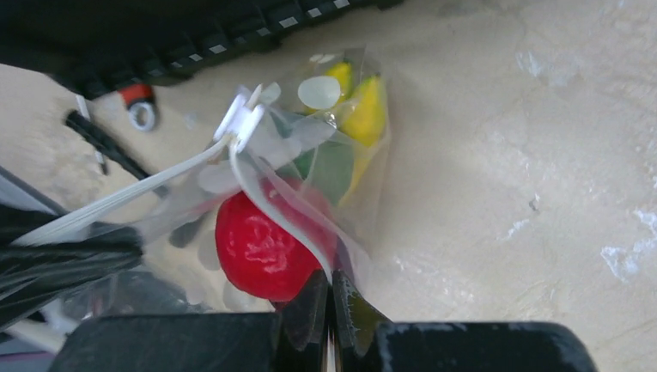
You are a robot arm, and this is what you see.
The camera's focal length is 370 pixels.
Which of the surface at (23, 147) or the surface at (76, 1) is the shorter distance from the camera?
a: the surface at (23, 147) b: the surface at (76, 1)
b: the surface at (76, 1)
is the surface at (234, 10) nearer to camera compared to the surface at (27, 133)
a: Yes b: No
a: Yes
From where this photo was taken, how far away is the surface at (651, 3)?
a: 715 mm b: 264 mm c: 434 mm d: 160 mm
b: 264 mm
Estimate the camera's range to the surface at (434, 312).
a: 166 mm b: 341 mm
b: 341 mm
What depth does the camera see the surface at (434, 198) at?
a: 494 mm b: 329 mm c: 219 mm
b: 329 mm
